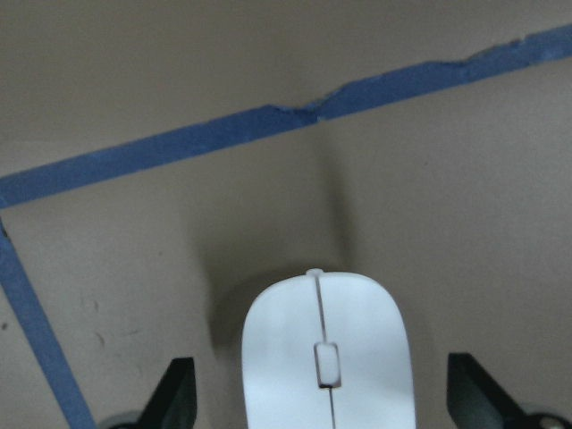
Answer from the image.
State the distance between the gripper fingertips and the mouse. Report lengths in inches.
The Euclidean distance from the gripper fingertips to the mouse is 0.9 inches.

